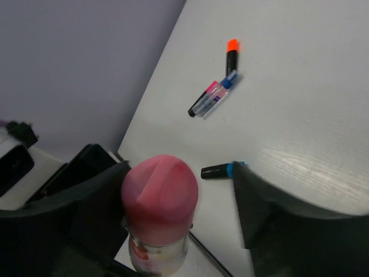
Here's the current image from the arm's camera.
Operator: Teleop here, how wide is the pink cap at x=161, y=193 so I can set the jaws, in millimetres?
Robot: Something like 41 mm.
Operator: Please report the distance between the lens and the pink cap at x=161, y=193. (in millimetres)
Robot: The camera is 117 mm from the pink cap at x=161, y=193.
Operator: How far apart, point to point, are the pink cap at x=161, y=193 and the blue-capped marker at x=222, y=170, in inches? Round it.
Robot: 13 in
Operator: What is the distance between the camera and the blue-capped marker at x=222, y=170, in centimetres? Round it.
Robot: Around 43 cm.
